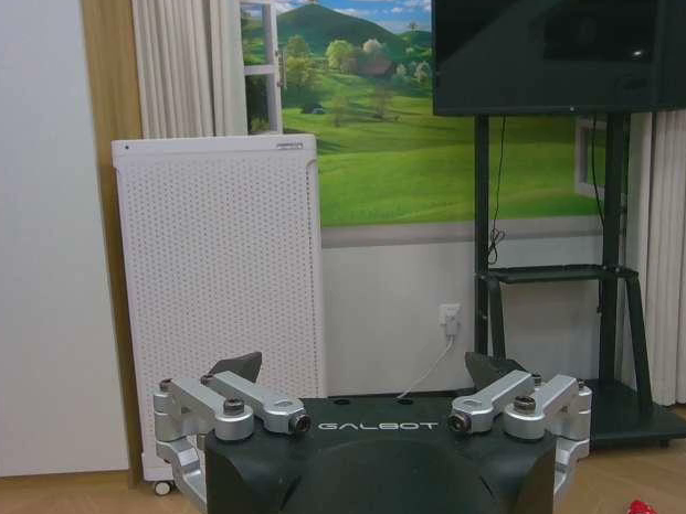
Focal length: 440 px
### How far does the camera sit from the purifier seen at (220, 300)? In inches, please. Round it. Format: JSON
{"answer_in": 49}

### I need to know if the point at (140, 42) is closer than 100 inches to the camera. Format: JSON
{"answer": true}

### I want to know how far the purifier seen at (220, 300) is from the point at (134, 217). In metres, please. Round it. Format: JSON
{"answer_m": 0.33}

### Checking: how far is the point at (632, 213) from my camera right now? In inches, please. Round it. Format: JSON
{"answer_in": 66}

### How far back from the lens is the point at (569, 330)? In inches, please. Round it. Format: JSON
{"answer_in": 71}

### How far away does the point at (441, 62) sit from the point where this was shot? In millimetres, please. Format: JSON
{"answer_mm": 1410}

